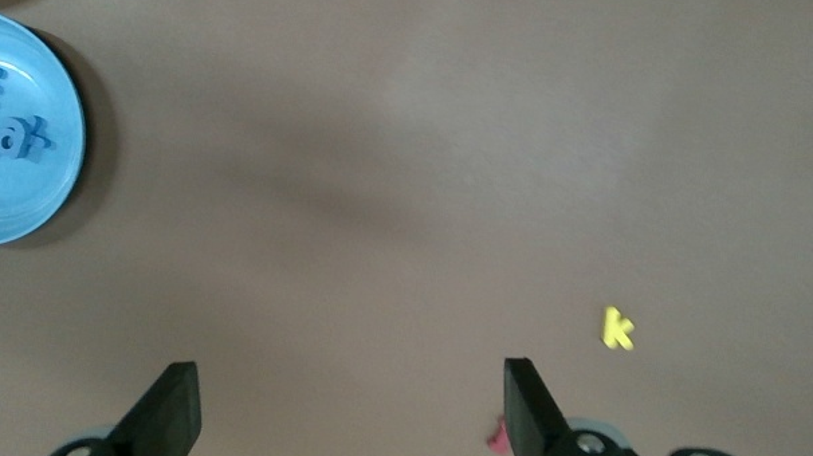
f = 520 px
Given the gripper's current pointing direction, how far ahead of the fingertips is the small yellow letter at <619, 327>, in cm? 25.4 cm
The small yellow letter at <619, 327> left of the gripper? No
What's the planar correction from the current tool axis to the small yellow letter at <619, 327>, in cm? 20.7 cm to the right and 9.5 cm down
